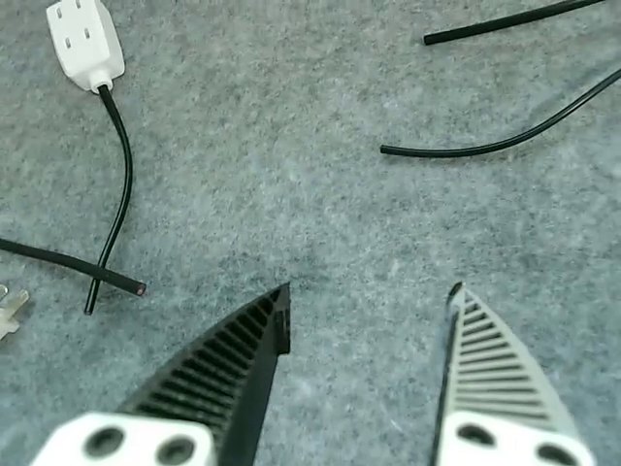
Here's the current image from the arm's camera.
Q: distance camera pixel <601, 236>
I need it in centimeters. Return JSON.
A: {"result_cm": 17.1}
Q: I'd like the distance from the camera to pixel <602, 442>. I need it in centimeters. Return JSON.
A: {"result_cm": 15.2}
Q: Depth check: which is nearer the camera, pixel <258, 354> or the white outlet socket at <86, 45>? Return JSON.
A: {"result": "pixel <258, 354>"}
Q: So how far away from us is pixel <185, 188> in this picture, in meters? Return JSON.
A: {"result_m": 0.214}
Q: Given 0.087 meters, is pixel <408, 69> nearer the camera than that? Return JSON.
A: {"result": false}
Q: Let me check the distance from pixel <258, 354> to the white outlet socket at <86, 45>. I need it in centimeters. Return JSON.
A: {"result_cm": 20.9}
